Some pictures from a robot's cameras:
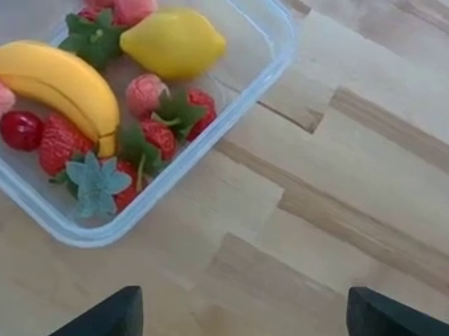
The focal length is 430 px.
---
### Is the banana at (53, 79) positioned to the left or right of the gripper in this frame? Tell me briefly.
From what I can see, left.

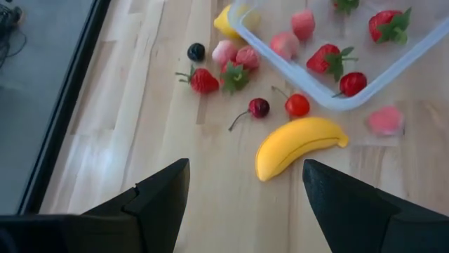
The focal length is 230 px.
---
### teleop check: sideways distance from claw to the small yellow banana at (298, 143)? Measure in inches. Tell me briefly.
Should be 2.3 in to the right.

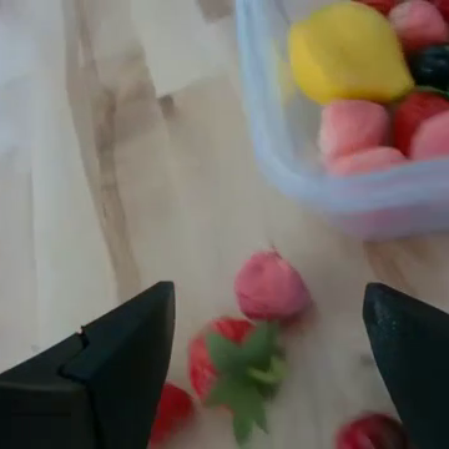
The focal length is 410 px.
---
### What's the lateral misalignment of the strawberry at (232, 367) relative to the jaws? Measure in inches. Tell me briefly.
From here, 0.4 in to the left.

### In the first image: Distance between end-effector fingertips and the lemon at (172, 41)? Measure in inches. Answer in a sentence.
Distance is 7.8 in.

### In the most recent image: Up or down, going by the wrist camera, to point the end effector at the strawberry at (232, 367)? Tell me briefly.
Should be down.

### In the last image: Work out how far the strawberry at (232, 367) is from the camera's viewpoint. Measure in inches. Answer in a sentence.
It's about 5.3 in away.

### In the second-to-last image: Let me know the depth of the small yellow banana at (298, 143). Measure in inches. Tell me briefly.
Depth: 8.5 in.

